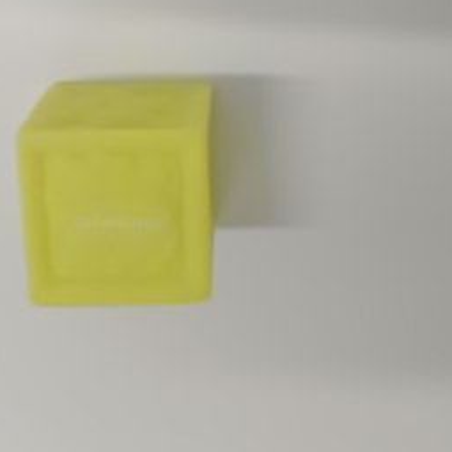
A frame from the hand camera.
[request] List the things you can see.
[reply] A yellow-green cube on a plain pale grey surface.
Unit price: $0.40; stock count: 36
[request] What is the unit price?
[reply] $0.40
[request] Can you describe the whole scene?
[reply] A yellow-green block with raised borders and faint lettering sits on a plain pale grey surface, toward the upper left. A soft shadow falls to its right, and the picture is slightly blurry.
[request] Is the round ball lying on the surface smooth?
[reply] There is no ball here; the object on the surface is a cube.
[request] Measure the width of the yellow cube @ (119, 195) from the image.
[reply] I'd put it at 5.4 cm.
